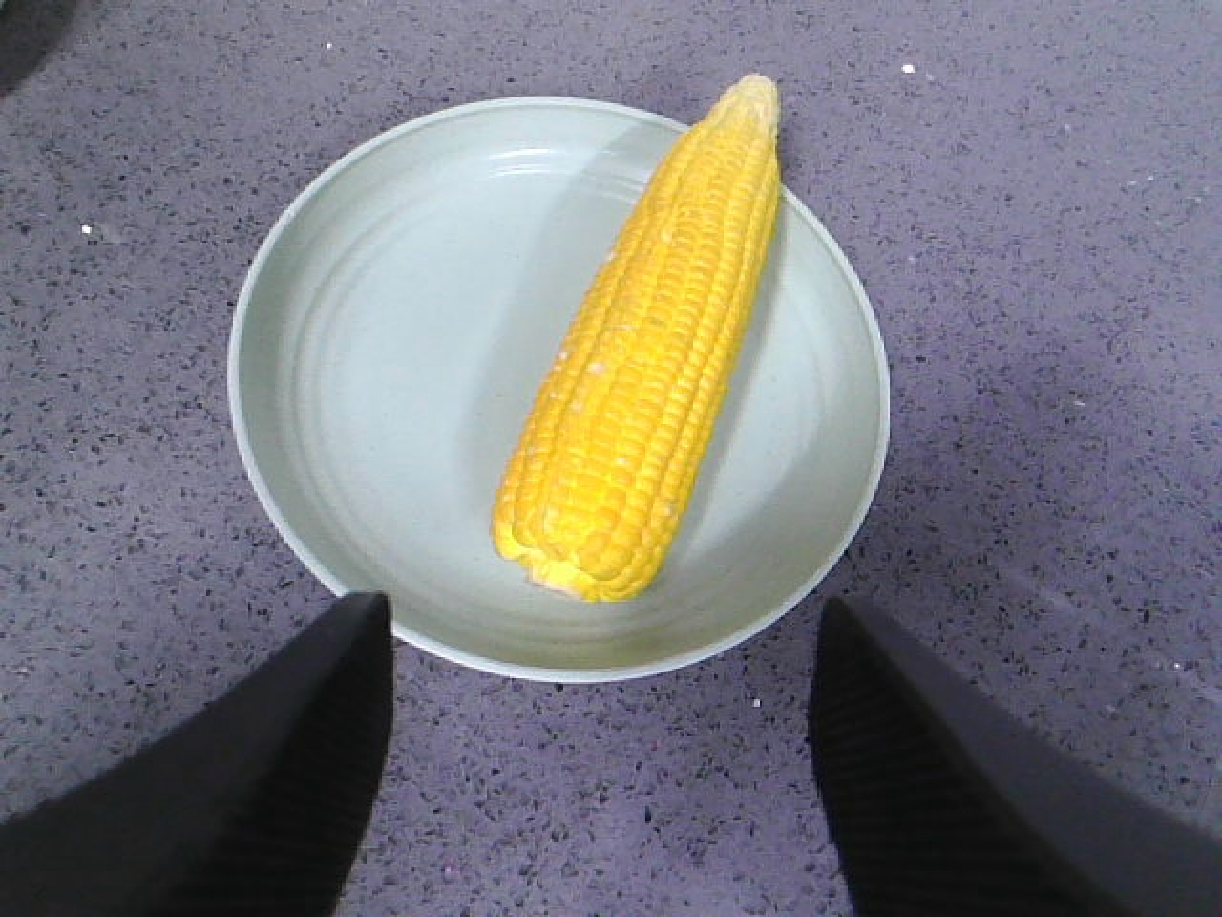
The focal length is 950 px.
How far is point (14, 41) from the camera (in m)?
0.33
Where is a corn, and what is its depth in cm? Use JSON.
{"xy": [650, 363], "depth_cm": 25.1}
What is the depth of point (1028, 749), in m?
0.09
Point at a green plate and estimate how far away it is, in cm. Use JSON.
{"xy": [382, 344], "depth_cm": 29.1}
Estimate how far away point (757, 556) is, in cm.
27.3
